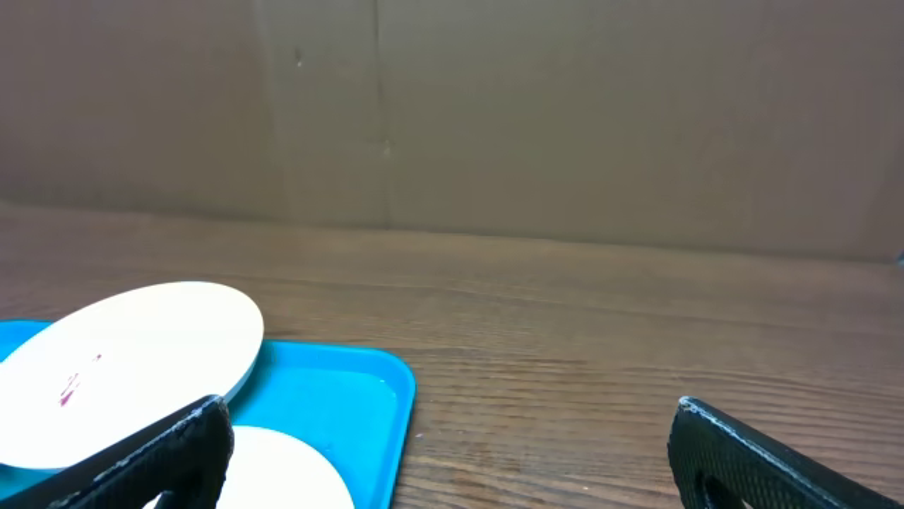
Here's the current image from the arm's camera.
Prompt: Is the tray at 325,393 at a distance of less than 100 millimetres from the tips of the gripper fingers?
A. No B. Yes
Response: A

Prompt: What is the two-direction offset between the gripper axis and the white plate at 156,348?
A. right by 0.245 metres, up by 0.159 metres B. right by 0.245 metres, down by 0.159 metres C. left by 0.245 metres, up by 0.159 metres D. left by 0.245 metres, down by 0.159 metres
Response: D

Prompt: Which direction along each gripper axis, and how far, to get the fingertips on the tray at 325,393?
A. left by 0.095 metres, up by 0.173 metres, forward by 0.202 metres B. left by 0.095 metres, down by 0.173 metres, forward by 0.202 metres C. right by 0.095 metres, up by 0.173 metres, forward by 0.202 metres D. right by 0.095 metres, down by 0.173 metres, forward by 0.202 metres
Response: B

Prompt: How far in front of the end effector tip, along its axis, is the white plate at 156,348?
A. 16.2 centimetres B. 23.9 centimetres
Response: B

